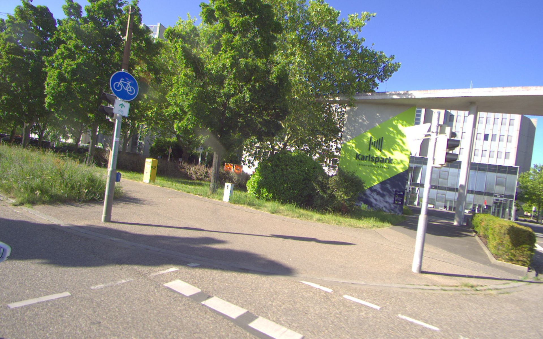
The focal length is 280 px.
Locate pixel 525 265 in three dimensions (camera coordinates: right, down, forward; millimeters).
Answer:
(6972, 2343, 7706)

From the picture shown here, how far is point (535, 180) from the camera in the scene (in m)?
49.5

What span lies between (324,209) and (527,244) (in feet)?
22.6

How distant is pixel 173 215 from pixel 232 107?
20.2ft

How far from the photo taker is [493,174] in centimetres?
4313

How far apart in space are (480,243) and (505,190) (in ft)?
137

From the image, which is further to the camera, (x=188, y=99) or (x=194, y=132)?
(x=194, y=132)

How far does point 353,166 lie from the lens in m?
21.4

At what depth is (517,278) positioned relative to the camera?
6.78 meters

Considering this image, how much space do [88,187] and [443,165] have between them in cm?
939

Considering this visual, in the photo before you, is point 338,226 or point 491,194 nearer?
point 338,226

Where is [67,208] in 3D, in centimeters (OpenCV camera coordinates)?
(-498, 75, 678)

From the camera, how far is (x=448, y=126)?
598 cm

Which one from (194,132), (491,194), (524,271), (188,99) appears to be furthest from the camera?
(491,194)

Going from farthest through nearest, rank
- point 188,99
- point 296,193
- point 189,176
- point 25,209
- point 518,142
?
point 518,142, point 189,176, point 296,193, point 188,99, point 25,209

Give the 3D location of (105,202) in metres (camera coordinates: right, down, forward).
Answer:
(-4.88, 0.71, 8.16)

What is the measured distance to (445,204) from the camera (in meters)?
45.0

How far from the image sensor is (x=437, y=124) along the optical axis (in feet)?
19.1

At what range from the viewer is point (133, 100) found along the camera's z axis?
6.27m

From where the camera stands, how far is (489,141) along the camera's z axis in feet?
252

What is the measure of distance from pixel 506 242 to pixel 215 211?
28.3ft

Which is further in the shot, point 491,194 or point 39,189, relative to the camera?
point 491,194

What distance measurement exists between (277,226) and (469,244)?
7767 mm
